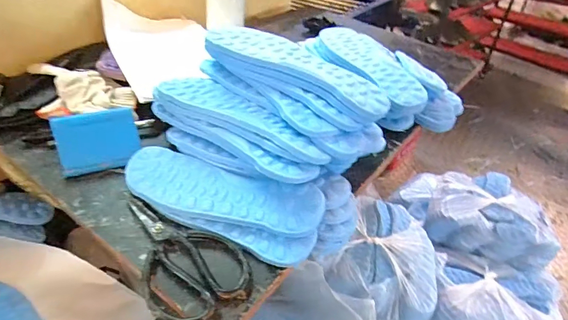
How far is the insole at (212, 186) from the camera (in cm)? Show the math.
Edges: (125, 168), (322, 216)
Physical span: about 23.7 cm
Apparent span = sqrt((322 - 125)^2 + (216 - 168)^2) = 203 px
Focal length: about 380 px
Depth = focal length * physical span / apparent span = 380 * 23.7 / 203 = 44.4 cm
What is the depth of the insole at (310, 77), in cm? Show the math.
Edges: (205, 37), (390, 107)
Physical span: about 24.6 cm
Apparent span = sqrt((390 - 205)^2 + (107 - 37)^2) = 198 px
Depth = focal length * physical span / apparent span = 380 * 24.6 / 198 = 47.2 cm
